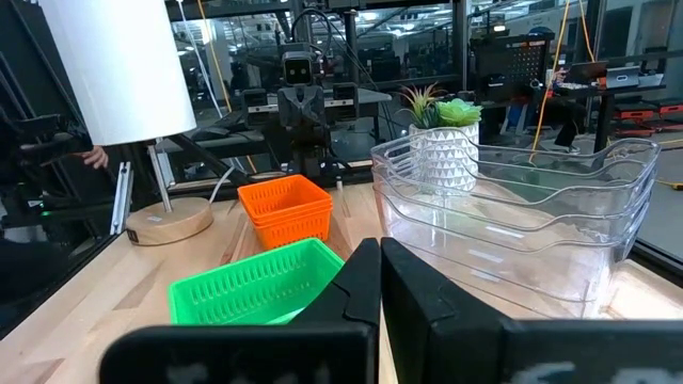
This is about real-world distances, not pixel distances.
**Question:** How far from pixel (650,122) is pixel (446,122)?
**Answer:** 509 cm.

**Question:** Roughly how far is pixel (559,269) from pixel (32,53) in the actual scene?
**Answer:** 309 cm.

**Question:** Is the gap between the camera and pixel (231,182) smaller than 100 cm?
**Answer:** Yes.

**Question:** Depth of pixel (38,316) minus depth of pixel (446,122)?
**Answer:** -22 cm.

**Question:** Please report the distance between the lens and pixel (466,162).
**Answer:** 64 cm.

